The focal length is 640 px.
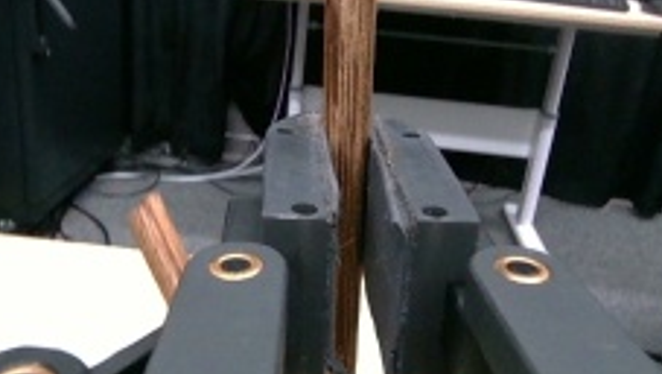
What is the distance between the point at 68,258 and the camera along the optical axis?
1.769 feet

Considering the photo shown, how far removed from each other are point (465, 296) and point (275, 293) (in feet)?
0.077

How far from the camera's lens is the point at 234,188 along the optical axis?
2.067 meters

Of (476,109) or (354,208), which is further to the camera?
(476,109)

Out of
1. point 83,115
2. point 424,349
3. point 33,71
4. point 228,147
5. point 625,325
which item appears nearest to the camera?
point 424,349

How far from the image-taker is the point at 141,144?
7.276 ft

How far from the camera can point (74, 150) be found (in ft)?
5.889

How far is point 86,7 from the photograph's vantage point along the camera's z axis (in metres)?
1.696

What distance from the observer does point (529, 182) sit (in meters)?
1.905

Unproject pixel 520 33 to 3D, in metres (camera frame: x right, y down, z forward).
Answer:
(0.548, -0.446, 1.853)

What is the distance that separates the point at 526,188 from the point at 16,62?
1.439 meters

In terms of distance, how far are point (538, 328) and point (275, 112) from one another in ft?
6.935

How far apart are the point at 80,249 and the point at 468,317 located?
1.754ft

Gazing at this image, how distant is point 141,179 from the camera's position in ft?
6.743

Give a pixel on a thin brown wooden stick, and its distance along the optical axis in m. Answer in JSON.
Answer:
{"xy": [345, 74], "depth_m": 0.093}

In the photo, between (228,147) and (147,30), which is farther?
(228,147)

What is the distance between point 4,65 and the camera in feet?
4.703

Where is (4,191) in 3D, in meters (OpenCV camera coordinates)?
(-0.838, 0.012, 1.573)
